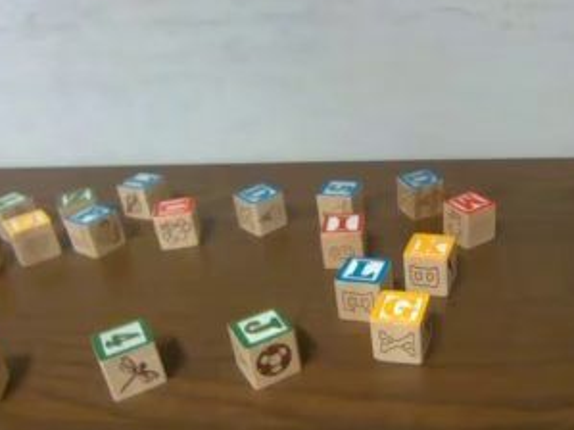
In this photo, does the point at 285,23 lie less than 10 inches from the point the shot was taken from?
[A] Yes
[B] No
B
For this image, determine the depth of the point at 384,386.
[A] 13.4 inches
[B] 6.3 inches
A
Report the depth value at the point at 503,179.
[A] 43.9 inches
[B] 21.5 inches
B
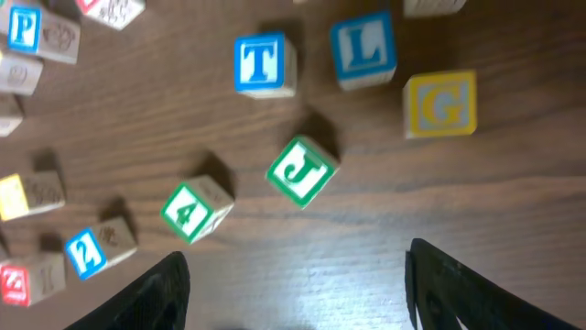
In this photo, does the point at 28,131 lie less than 20 inches from the point the shot was taken from?
[A] No
[B] Yes
B
For this image, determine the depth of the point at 499,288.
[A] 2.5 inches
[B] 1.4 inches
A
Report the depth value at the point at 17,48.
[A] 8.5 inches
[B] 3.9 inches
[C] 1.8 inches
A
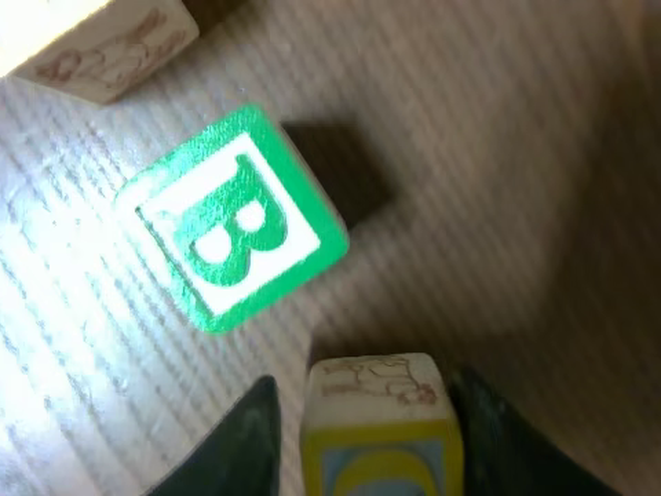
In this photo, does the point at 19,301 lie less than 8 inches from the point the shot was taken from?
[A] No
[B] Yes
B
For this image, determine the depth of the point at 543,438.
[A] 4.5 inches
[B] 2.5 inches
[C] 1.4 inches
B
Report the depth value at the point at 416,70.
[A] 4.0 inches
[B] 20.0 inches
[C] 11.7 inches
[D] 6.8 inches
A
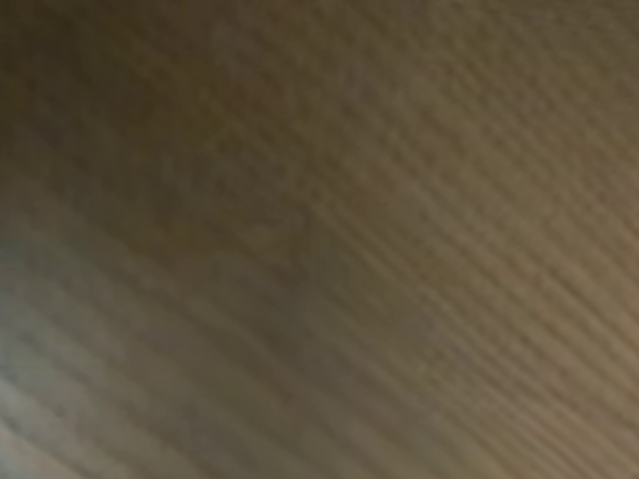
In this photo, does the point at 187,333 lie less than 10 inches from the point the shot was taken from?
[A] No
[B] Yes
B
For this image, determine the depth of the point at 122,158.
[A] 7.7 inches
[B] 16.8 inches
A
Report the depth value at the point at 79,158.
[A] 7.6 inches
[B] 15.8 inches
A
